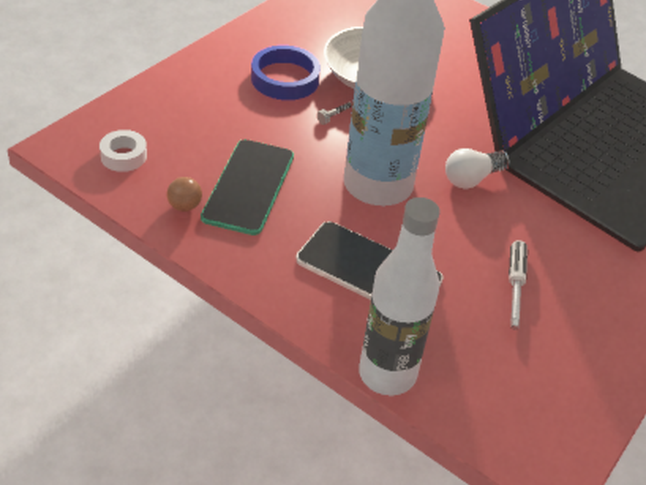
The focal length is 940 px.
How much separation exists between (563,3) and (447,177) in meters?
0.30

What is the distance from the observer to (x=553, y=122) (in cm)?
125.0

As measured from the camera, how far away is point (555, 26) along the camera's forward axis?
1.22 m

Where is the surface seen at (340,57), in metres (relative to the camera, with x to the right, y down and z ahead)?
(0.024, -0.260, 1.308)

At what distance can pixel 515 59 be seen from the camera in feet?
3.84

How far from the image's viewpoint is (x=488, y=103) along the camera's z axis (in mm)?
1152

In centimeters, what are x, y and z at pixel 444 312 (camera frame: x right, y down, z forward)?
(13.3, 7.5, 102.5)

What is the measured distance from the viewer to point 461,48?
1.38 meters

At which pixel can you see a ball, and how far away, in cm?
[184,193], 106.9 cm

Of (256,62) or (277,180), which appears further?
(256,62)

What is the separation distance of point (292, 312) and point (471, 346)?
0.630ft

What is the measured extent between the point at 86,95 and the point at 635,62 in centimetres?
156.3

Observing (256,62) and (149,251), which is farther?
(256,62)

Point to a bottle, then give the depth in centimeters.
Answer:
(401,304), 84.6 centimeters

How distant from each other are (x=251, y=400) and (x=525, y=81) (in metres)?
0.89

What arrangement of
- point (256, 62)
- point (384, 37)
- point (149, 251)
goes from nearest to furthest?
1. point (384, 37)
2. point (149, 251)
3. point (256, 62)

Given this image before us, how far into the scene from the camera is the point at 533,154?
3.941ft

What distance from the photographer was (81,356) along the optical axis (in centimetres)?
185.6

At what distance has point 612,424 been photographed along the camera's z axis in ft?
3.09
